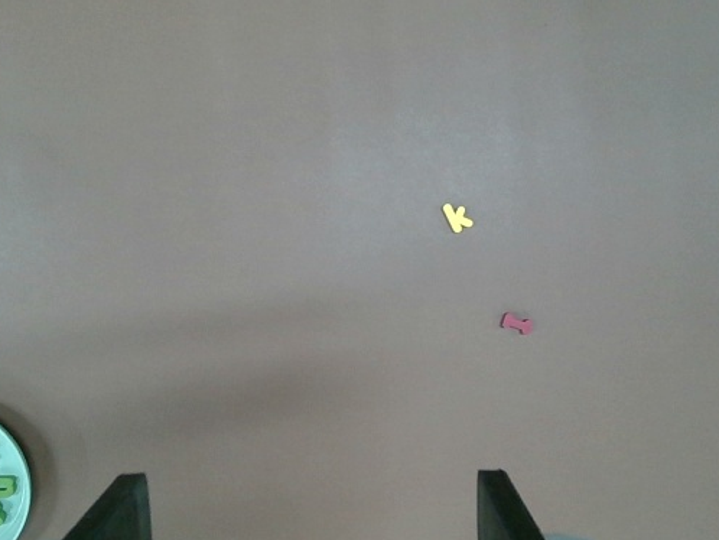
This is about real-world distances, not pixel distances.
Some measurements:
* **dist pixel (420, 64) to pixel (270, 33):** 16.6 cm.
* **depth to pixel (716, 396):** 63.9 cm.
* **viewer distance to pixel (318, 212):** 61.8 cm.
